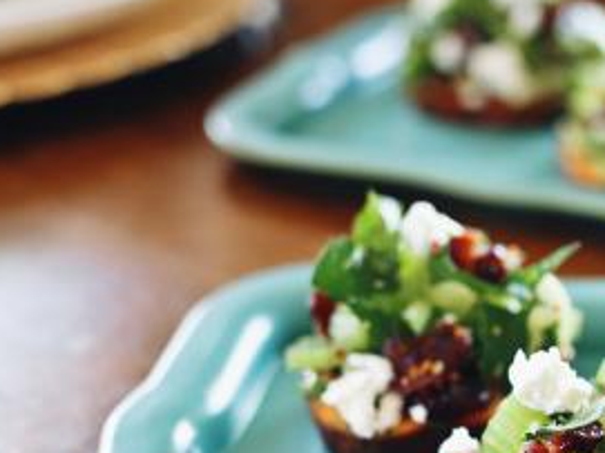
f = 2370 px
Question: Does the crumbled feta cheese @ <548, 382> or the blurred background plate @ <523, 166> sit farther from the camera?
Answer: blurred background plate

Question: Depth to the spot at <23, 99>, please. Report lengths in m. No need to be exact.
Answer: 0.57

Question: Distance of the spot at <16, 36> from the lens in m? No need to be exact.
Answer: 0.56

Question: Is the spot at <581, 155> nearer than 1 metre to the camera or not?
Answer: Yes

Question: Q: distance between the blurred background plate @ <523, 166> and the crumbled feta cheese @ <548, 382> in m? No need to be exact.
Answer: 0.19

Question: Is the spot at <188, 420> nearer than 0.7 metres to the camera or not?
Answer: Yes

Question: how far the spot at <16, 36> from the spot at <188, 420>
Report lengths in m. No need to be exact.
Answer: 0.17

